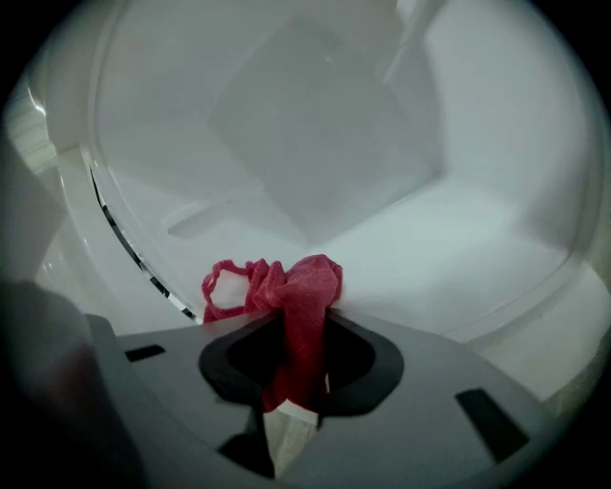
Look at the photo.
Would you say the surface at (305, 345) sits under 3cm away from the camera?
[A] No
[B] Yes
A

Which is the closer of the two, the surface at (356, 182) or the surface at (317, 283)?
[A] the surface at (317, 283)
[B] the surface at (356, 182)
A

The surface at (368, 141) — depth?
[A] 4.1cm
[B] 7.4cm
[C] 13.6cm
C

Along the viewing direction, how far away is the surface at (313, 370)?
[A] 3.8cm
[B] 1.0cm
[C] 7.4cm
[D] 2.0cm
C

